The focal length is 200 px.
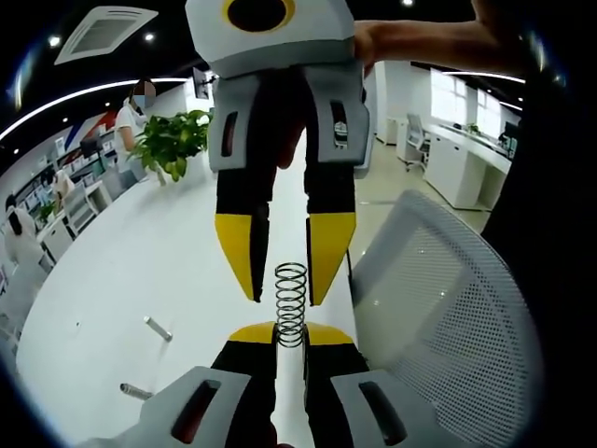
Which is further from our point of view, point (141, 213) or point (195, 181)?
point (195, 181)

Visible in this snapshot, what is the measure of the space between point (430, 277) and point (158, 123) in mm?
873

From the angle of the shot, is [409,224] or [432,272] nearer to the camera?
[432,272]

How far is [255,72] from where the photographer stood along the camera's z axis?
0.080 meters

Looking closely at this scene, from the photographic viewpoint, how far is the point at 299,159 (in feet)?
2.653

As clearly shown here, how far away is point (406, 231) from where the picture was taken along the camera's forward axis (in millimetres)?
218

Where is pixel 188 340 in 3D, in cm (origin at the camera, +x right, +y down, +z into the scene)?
(-15.2, 15.5, 22.6)

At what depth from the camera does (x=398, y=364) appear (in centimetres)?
18.9

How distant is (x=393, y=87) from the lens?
3.148m

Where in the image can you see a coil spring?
(290, 301)

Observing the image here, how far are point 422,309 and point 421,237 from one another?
88 mm

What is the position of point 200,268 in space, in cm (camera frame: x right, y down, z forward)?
(-17.9, 6.7, 34.3)

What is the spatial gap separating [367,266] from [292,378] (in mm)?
188

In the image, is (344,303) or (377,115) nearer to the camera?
(344,303)

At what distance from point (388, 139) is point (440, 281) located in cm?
476.2

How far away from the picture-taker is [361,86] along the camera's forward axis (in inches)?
2.95

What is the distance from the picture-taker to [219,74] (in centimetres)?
7.7

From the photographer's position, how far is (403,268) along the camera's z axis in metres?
0.224
